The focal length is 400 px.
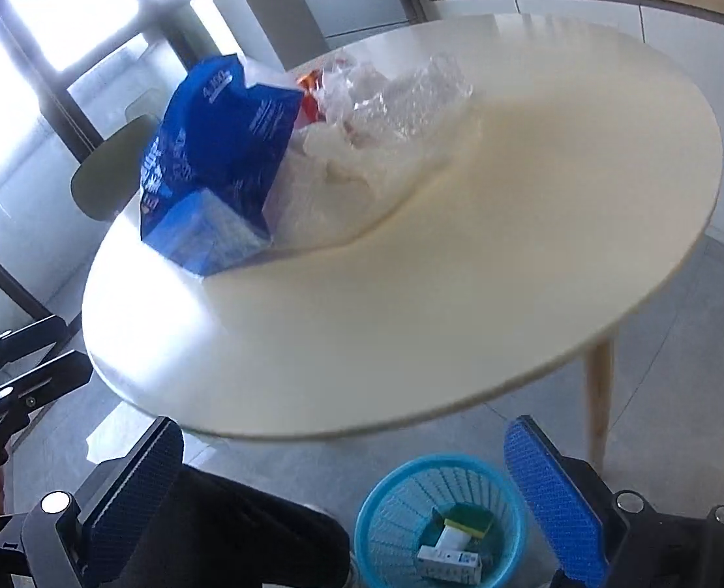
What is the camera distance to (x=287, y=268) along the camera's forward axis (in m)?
0.265

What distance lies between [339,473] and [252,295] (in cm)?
79.0

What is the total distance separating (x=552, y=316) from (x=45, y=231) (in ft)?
10.699

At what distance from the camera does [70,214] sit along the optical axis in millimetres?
2361

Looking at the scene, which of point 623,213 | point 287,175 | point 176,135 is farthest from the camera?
point 287,175

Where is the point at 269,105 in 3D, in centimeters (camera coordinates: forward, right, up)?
(27.3, -6.8, 14.2)

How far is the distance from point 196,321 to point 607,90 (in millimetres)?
397

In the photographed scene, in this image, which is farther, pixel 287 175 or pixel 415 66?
pixel 415 66

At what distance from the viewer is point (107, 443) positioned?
1290 millimetres

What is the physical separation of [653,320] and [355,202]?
0.966 metres

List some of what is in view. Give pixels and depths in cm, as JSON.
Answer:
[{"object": "round blue plastic basket", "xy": [438, 533], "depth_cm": 73.1}]

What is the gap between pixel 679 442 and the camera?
24.82 inches

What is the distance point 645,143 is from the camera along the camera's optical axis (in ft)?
0.715

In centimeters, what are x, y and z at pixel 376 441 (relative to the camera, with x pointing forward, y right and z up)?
(94.0, 3.8, -36.1)

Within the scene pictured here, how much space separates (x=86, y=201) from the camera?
1.326 m

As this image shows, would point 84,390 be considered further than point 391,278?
Yes

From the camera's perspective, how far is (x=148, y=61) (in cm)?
185.9

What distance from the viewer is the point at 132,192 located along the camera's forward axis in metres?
1.448
